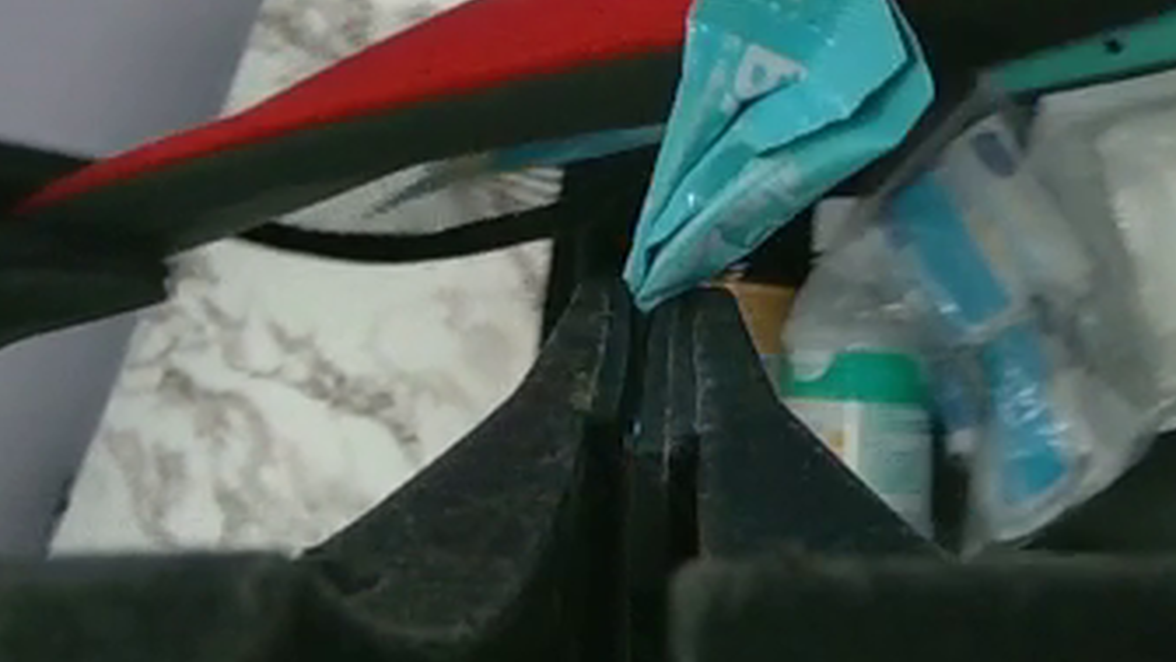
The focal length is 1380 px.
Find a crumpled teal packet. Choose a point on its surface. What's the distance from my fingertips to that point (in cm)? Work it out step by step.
Where the fingertips would meet: pixel (653, 305), depth ≈ 14.9 cm
Crumpled teal packet: pixel (775, 103), depth ≈ 12.4 cm
Forward = object depth - fingertip depth = 12.4 - 14.9 = -2.5 cm
Right of the fingertips ≈ 1.2 cm
Down from the fingertips ≈ -2.1 cm
Straight-line distance = √(forward² + right² + down²) = √((-2.5)² + 1.2² + (-2.1)²) = 3.5 cm
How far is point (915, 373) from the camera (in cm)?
39.4
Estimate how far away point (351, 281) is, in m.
0.58
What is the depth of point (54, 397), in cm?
67.3
